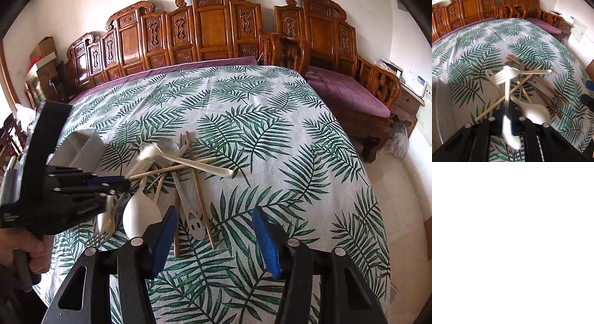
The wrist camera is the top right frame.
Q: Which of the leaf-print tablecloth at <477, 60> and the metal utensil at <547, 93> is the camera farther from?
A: the leaf-print tablecloth
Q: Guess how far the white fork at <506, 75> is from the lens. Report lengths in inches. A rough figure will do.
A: 6 inches
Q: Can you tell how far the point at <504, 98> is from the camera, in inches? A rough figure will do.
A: 6 inches
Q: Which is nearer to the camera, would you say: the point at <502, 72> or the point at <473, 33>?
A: the point at <502, 72>
